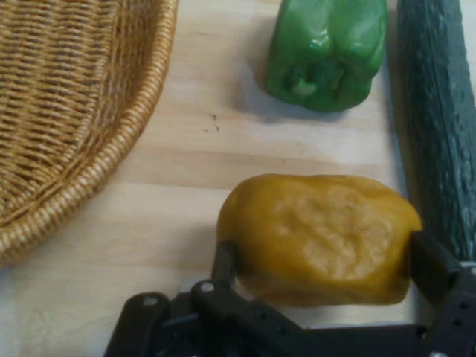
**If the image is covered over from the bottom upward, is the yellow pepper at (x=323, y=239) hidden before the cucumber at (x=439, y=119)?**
Yes.

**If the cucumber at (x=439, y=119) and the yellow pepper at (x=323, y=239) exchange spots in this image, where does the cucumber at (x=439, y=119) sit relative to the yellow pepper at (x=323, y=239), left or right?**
Left.

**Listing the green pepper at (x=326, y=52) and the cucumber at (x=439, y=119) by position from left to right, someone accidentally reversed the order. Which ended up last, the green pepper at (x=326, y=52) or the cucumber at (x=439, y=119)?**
The green pepper.

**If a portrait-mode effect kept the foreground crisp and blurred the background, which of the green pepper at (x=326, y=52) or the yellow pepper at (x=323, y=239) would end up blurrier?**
The green pepper.

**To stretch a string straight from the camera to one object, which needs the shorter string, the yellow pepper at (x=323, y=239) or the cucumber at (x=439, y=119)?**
The yellow pepper.

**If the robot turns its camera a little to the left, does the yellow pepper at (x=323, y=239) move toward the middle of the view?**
No.

